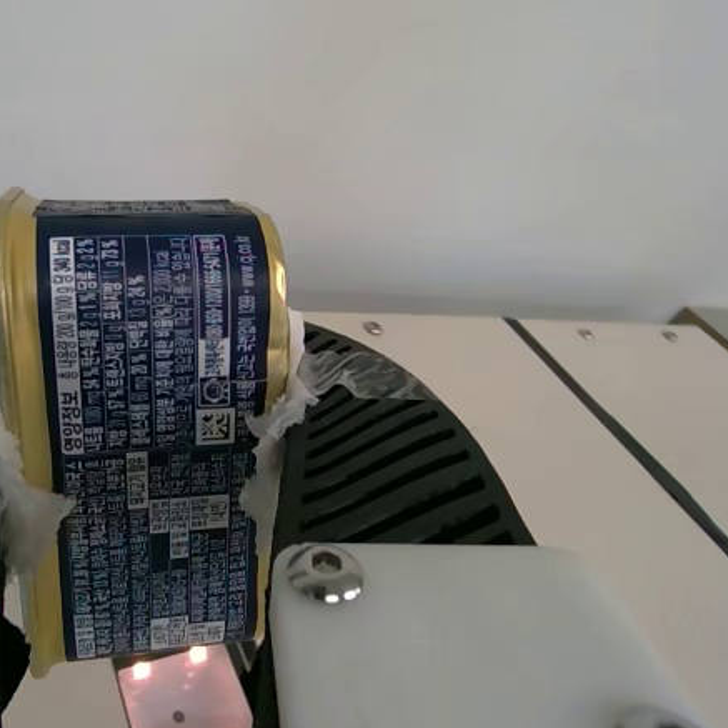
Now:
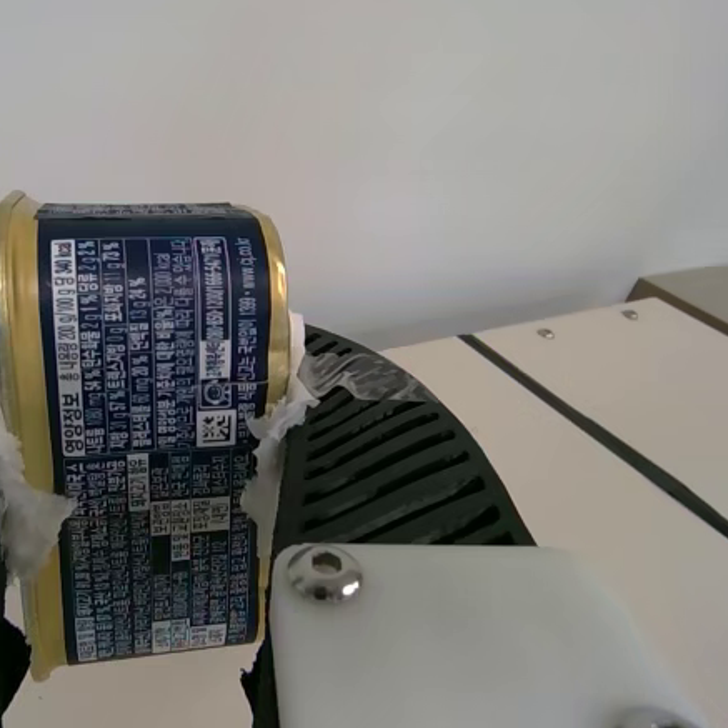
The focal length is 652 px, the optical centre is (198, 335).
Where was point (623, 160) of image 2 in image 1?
[701, 184]
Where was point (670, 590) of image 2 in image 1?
[657, 576]
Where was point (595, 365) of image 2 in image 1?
[627, 374]
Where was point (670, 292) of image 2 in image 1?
[710, 324]
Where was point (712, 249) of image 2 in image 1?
out of view
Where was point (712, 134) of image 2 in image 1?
out of view
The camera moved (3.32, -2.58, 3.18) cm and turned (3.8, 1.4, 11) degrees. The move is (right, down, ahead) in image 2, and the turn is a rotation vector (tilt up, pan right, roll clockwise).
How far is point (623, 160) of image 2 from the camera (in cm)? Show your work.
Same point in image 1: (701, 184)
Lens distortion: too large to triangulate
Depth ≈ 57.6 cm
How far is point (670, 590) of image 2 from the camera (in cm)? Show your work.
Same point in image 1: (657, 576)
Lens distortion: small
Corrected for the turn = (657, 576) rotated by (-3.8, -1.4, -11) degrees = (685, 529)
Disparity in y = 529 − 590 = -61 px
Pixels from centre = 529 − 335 = 194 px
Depth = (focal length × move down − pixels from centre × move ahead) ÷ disparity = (652 × (-2.58) − 194 × 3.18) ÷ (-61) = (-1682.16 − 616.92) ÷ (-61) = -2299.08 ÷ (-61) = 37.7 cm
